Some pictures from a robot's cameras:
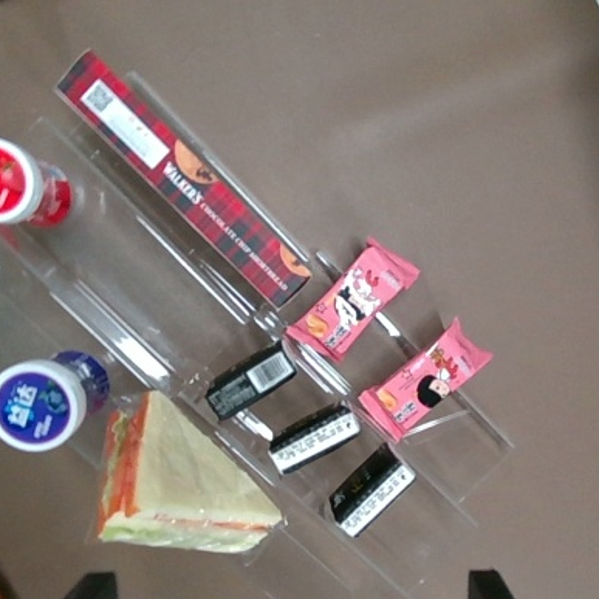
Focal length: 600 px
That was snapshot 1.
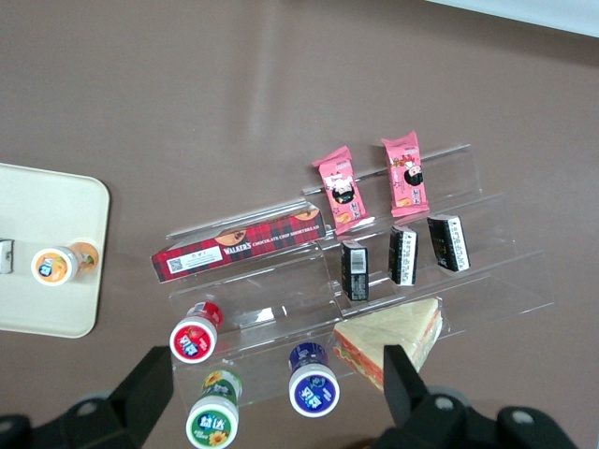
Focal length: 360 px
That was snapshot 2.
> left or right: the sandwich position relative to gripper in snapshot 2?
Right
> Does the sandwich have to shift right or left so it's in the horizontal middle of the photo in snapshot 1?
Right
